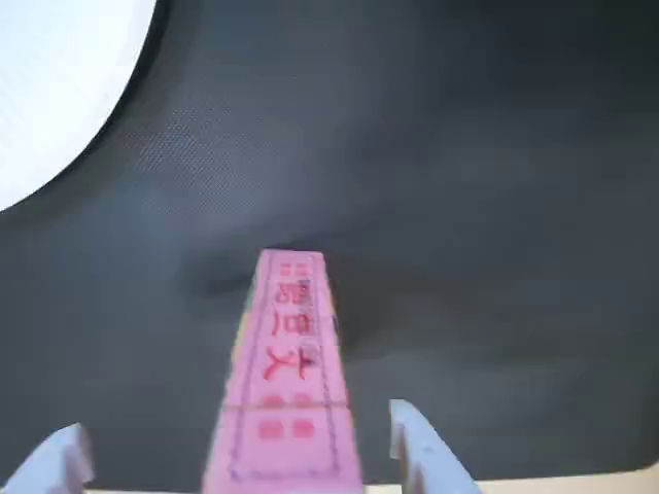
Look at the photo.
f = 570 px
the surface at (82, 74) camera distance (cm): 14
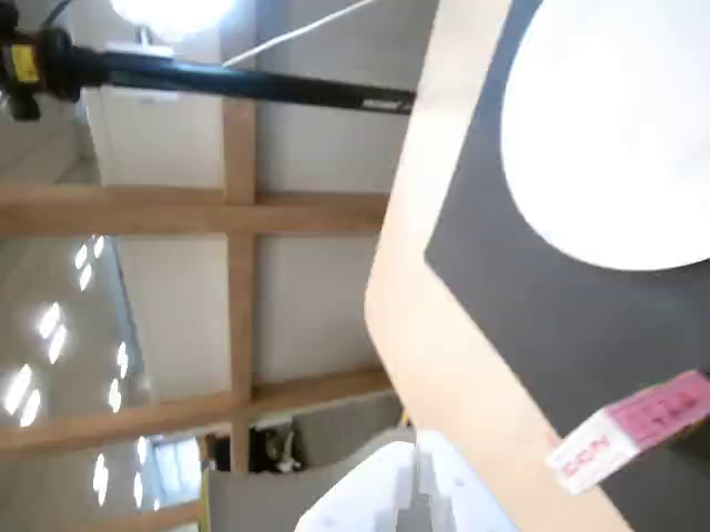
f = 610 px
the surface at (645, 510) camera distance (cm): 31
